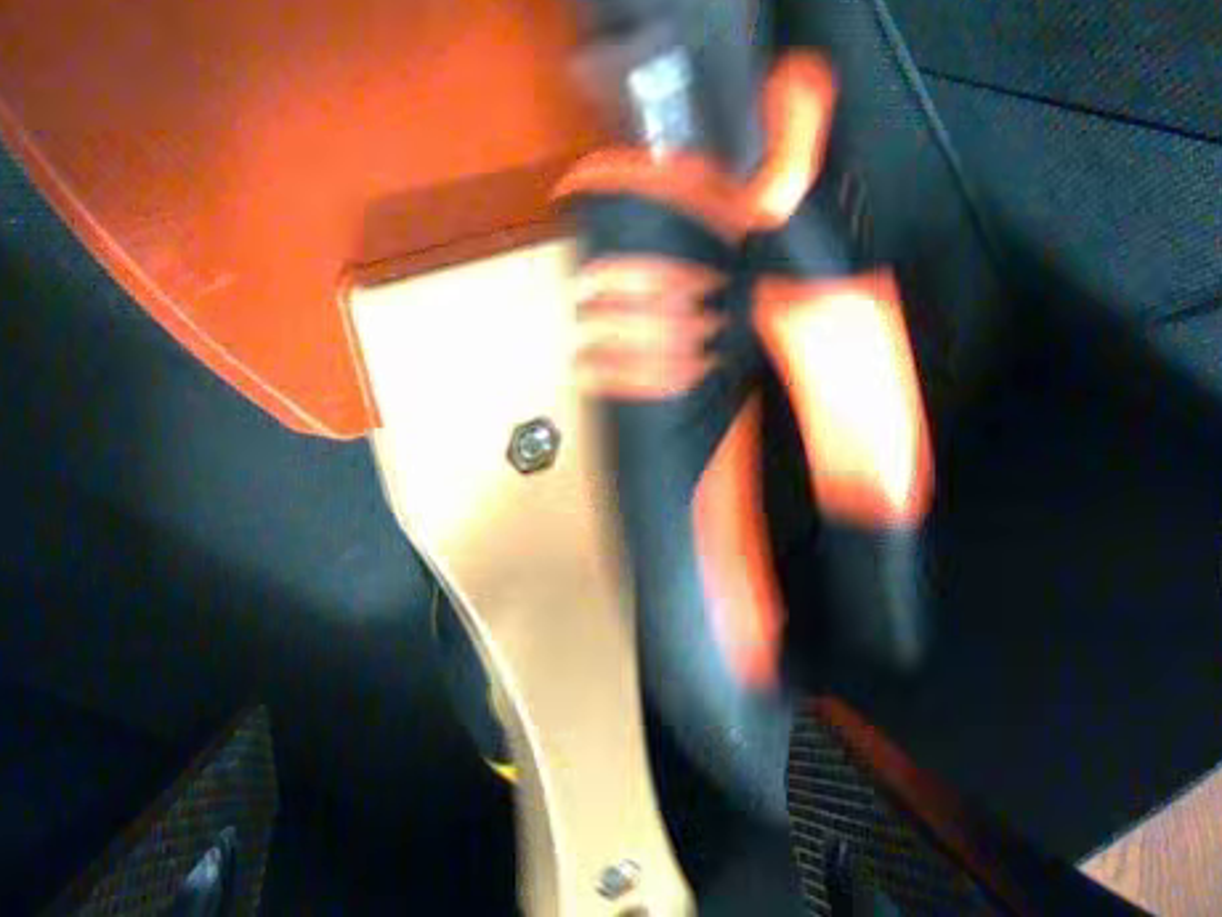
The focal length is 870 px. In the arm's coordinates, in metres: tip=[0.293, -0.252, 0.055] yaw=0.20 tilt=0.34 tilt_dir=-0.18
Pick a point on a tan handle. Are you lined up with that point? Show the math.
Tan handle: at (548, 572)
Going straight down, the gripper lands at: (472, 601)
Offset right in the picture ~ 0.011 m
Offset up in the picture ~ 0.001 m
Picture right, in the arm's axes = (cos(yaw), sin(yaw)) = (cos(0.20), sin(0.20)) = (0.980, 0.199)
Picture up, in the arm's axes = (-sin(yaw), cos(yaw)) = (-0.199, 0.980)
Move = offset right * picture right + offset up * picture up = 0.011 * (0.980, 0.199) + 0.001 * (-0.199, 0.980) = (0.011, 0.003) m
Goal = tip + move = (0.293, -0.252) + (0.011, 0.003) = (0.304, -0.249) m
Distance to move = sqrt(0.011**2 + 0.003**2) = 0.011 m
Lined up (within 0.02 m)? 0.011 < 0.02, so yes
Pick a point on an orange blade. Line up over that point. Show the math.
Orange blade: at (298, 147)
Going straight down, the gripper lands at: (472, 601)
Offset right in the picture ~ -0.012 m
Offset up in the picture ~ 0.055 m
Picture right, in the arm's axes = (cos(yaw), sin(yaw)) = (cos(0.20), sin(0.20)) = (0.980, 0.199)
Picture up, in the arm's axes = (-sin(yaw), cos(yaw)) = (-0.199, 0.980)
Move = offset right * picture right + offset up * picture up = -0.012 * (0.980, 0.199) + 0.055 * (-0.199, 0.980) = (-0.023, 0.052) m
Goal = tip + move = (0.293, -0.252) + (-0.023, 0.052) = (0.270, -0.200) m
Distance to move = sqrt((-0.023)**2 + 0.052**2) = 0.057 m
Lined up before the move (within 0.02 m)? 0.057 >= 0.02, so no
